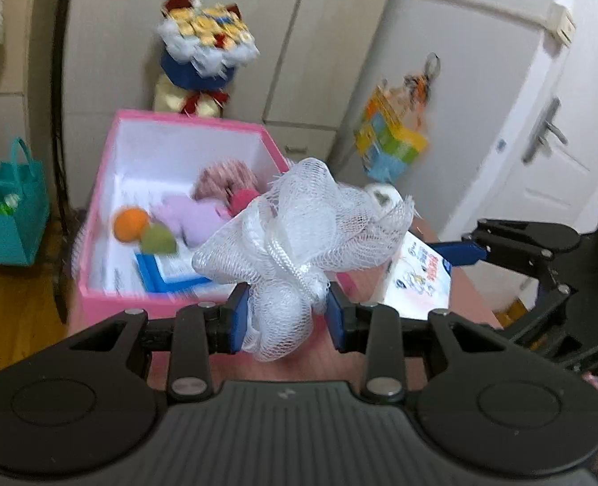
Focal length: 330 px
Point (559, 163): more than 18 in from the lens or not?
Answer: yes
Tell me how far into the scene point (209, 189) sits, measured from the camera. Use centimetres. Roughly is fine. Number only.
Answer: 38
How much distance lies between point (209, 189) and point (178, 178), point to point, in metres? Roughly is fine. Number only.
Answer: 0.09
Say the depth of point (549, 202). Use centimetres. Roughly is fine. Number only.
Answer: 98
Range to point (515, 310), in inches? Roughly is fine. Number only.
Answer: 59
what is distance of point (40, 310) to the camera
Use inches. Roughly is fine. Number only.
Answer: 32
